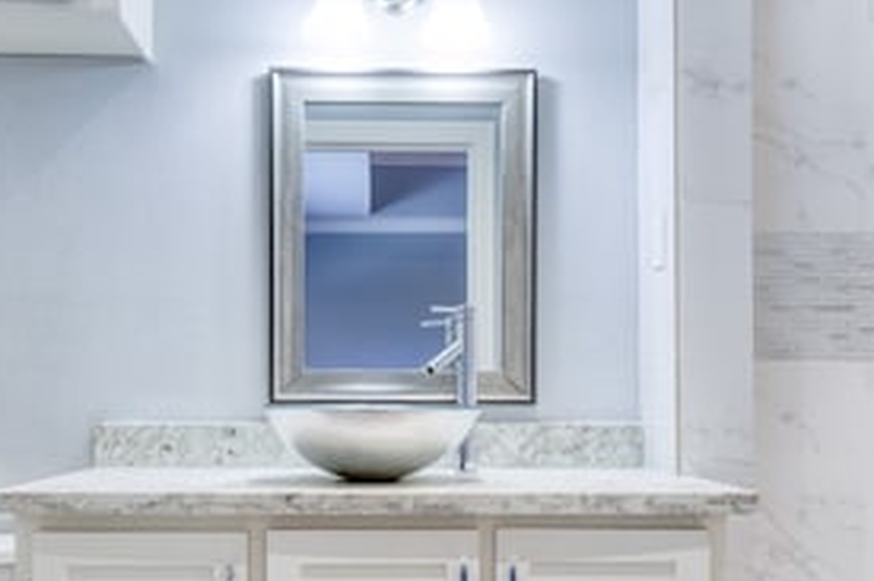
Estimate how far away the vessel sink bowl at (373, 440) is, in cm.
184.2
